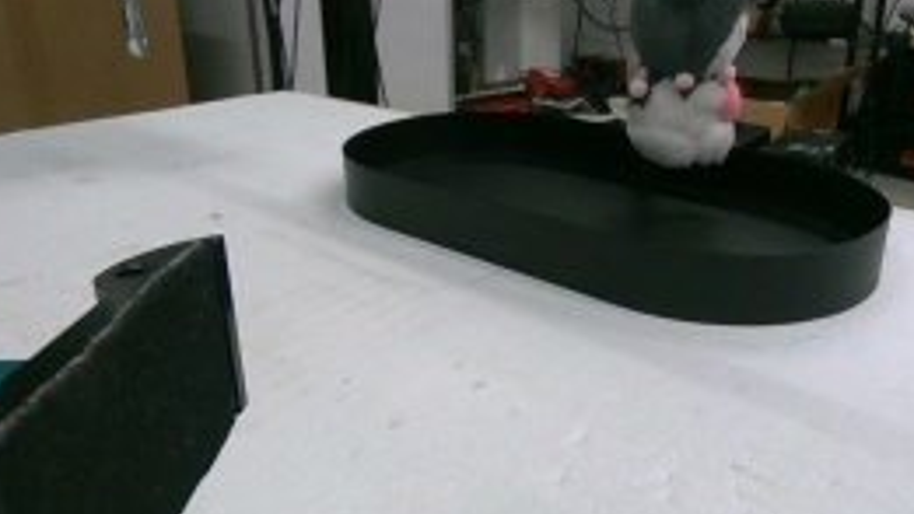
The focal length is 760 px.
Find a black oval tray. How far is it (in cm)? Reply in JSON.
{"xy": [782, 211], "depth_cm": 39.9}
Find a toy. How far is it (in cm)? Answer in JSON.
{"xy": [691, 15], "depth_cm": 34.5}
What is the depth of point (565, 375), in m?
0.25
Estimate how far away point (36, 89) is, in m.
1.76
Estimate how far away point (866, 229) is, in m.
0.35
